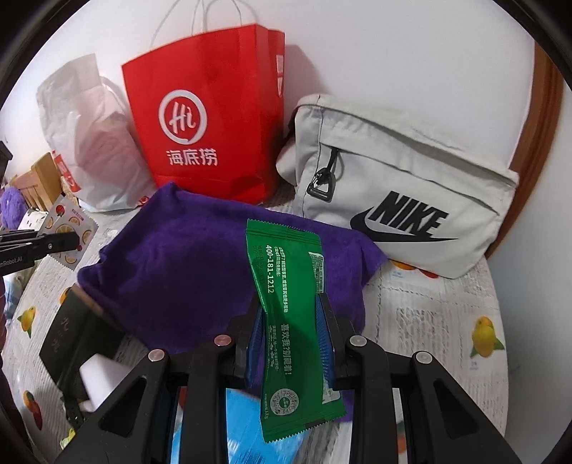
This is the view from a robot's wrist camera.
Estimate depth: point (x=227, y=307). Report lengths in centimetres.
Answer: Somewhere near 22.9 cm.
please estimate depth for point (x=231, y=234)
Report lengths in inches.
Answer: Point (x=231, y=234) sits about 11.9 in away.
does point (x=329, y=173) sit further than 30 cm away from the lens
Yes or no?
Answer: no
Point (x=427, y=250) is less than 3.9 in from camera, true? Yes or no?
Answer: no
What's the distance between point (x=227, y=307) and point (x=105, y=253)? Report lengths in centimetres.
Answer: Estimated: 20.0 cm.
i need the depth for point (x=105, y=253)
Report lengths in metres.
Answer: I'd estimate 0.230 m.
